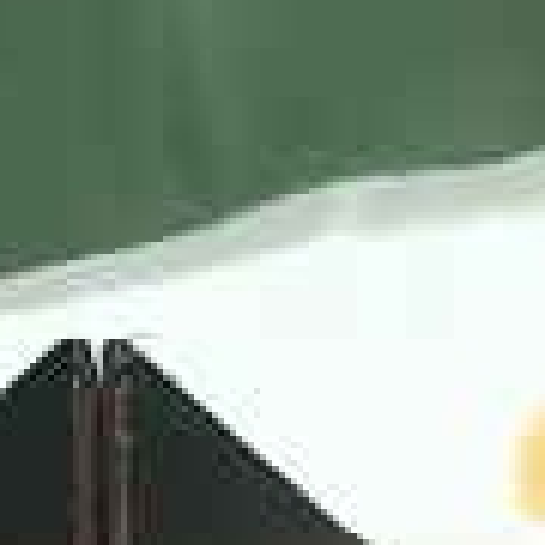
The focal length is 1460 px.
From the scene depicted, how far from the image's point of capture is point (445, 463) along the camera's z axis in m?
0.410

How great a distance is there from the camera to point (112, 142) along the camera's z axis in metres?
0.321

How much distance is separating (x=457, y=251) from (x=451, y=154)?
0.027m

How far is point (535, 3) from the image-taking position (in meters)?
0.411

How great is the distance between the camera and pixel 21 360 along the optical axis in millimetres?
313

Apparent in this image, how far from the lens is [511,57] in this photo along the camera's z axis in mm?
407

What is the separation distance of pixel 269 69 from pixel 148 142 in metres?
0.040

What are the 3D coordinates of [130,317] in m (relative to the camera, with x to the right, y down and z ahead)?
(-0.032, 0.010, 0.331)

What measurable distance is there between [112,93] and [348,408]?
11.1 cm

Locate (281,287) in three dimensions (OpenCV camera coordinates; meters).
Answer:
(0.002, 0.004, 0.361)

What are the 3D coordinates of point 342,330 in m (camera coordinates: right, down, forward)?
(0.018, 0.015, 0.377)

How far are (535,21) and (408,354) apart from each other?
101 mm

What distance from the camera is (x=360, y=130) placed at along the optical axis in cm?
37.3

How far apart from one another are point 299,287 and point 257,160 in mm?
35

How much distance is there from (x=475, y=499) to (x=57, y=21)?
19.2 cm

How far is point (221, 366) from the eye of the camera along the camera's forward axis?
35.1cm

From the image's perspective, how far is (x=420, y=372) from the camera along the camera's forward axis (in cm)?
39.9

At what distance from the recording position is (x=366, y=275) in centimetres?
38.0

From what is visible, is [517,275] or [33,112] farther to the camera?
[517,275]
